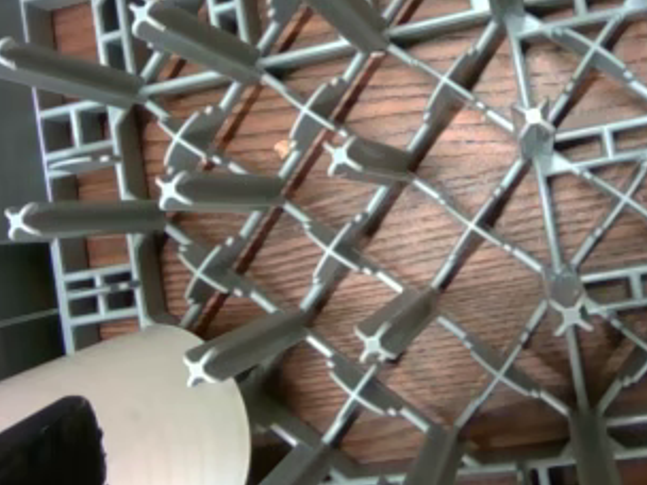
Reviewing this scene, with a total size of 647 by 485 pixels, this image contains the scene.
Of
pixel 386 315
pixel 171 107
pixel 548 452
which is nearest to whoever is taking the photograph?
pixel 386 315

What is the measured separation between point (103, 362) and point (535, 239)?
15.8cm

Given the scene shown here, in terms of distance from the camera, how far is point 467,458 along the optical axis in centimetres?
26.2

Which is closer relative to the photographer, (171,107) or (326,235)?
(326,235)

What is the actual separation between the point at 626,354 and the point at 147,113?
8.68 inches

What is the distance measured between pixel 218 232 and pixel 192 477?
0.354ft

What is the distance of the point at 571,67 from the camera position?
251mm

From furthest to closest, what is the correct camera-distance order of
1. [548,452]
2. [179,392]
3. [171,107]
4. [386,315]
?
1. [171,107]
2. [548,452]
3. [179,392]
4. [386,315]

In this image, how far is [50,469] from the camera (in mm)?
88

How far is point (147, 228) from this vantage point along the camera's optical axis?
286 millimetres

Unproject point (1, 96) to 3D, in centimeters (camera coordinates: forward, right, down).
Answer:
(29.2, -13.1, -6.0)

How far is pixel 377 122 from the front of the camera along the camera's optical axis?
11.07 inches

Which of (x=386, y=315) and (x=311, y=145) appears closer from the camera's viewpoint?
(x=386, y=315)

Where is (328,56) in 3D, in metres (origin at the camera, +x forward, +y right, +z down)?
(0.275, 0.003, -0.075)

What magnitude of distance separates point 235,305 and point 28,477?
219 millimetres

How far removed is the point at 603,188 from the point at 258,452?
0.176 metres

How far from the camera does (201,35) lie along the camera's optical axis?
22.9cm

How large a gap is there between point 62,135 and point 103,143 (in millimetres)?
28

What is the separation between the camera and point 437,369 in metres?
0.278

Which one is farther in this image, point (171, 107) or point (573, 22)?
point (171, 107)

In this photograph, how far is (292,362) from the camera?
298 mm

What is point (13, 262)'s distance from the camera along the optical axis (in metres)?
0.295

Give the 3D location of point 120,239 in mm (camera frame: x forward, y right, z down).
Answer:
(319, -89, -2)
